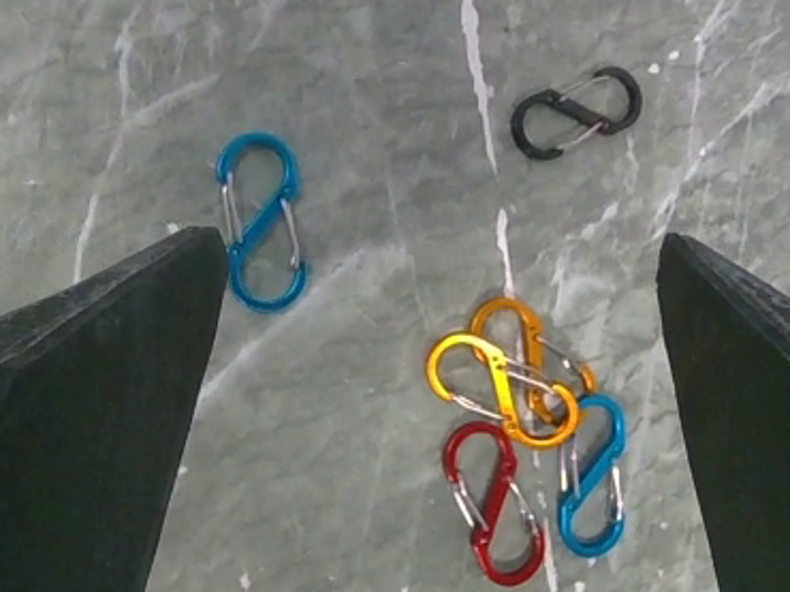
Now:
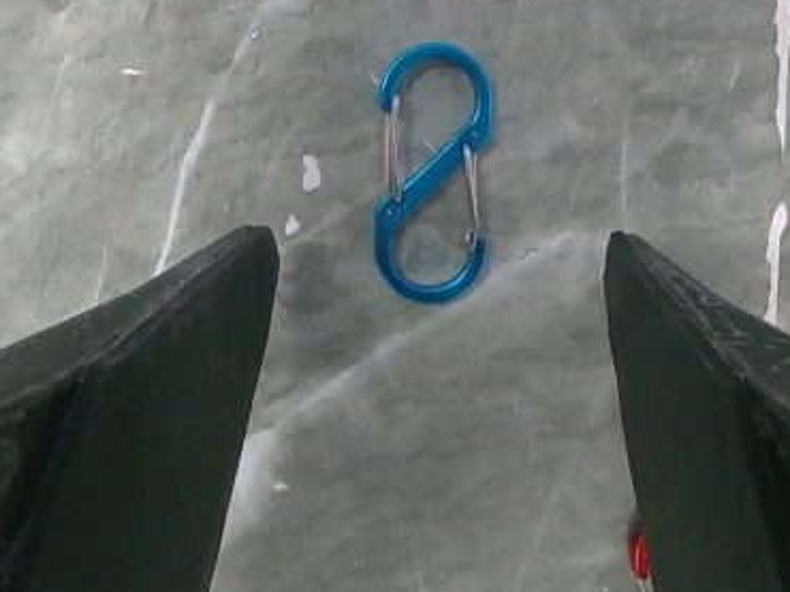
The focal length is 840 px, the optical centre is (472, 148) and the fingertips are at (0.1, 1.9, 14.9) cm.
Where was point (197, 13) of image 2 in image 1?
[77, 135]
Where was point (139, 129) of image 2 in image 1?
[43, 222]
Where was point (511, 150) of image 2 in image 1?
[314, 199]
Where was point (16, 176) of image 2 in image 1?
out of view
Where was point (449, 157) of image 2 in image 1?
[271, 209]
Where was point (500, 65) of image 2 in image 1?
[297, 143]
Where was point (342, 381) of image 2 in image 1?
[217, 381]
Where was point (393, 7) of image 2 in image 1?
[218, 113]
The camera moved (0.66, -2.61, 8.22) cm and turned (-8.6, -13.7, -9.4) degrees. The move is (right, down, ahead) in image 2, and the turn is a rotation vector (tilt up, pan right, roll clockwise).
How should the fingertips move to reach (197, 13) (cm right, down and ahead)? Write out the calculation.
Same point in image 1: (77, 135)
Lens distortion: small
With the camera's turn undone = (77, 135) rotated by (8.6, 13.7, 9.4) degrees = (313, -32)
Disparity in x = 313 − 197 = 116 px
Pixels from centre = 313 − 472 = -159 px
Depth = (focal length × move right − pixels from centre × move ahead) ÷ disparity = (840 × 0.66 − (-159) × 8.22) ÷ 116 = (554.4 − (-1306.98)) ÷ 116 = 1861.38 ÷ 116 = 16.0 cm
Right of the camera = (x − centre x) × depth ÷ focal length = (197 − 472) × 16.0 ÷ 840 = -5.2 cm
Down from the camera = (y − centre y) × depth ÷ focal length = (13 − 148) × 16.0 ÷ 840 = -2.6 cm
From the fingertips = (right, down, depth) − fingertips = (-5.2, -2.6, 16.0) − (0.1, 1.9, 14.9) = (-5.3, -4.5, 1.1) cm
Between the fingers? no
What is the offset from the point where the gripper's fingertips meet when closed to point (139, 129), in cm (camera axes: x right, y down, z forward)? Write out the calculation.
Same point in image 1: (43, 222)
Lens distortion: small
With the camera's turn undone = (43, 222) rotated by (8.6, 13.7, 9.4) degrees = (275, 45)
Disparity in x = 275 − 139 = 136 px
Pixels from centre = 275 − 472 = -197 px
Depth = (focal length × move right − pixels from centre × move ahead) ÷ disparity = (840 × 0.66 − (-197) × 8.22) ÷ 136 = (554.4 − (-1619.34)) ÷ 136 = 2173.74 ÷ 136 = 16.0 cm
Right of the camera = (x − centre x) × depth ÷ focal length = (139 − 472) × 16.0 ÷ 840 = -6.3 cm
Down from the camera = (y − centre y) × depth ÷ focal length = (129 − 148) × 16.0 ÷ 840 = -0.4 cm
From the fingertips = (right, down, depth) − fingertips = (-6.3, -0.4, 16.0) − (0.1, 1.9, 14.9) = (-6.4, -2.3, 1.1) cm
Between the fingers? no
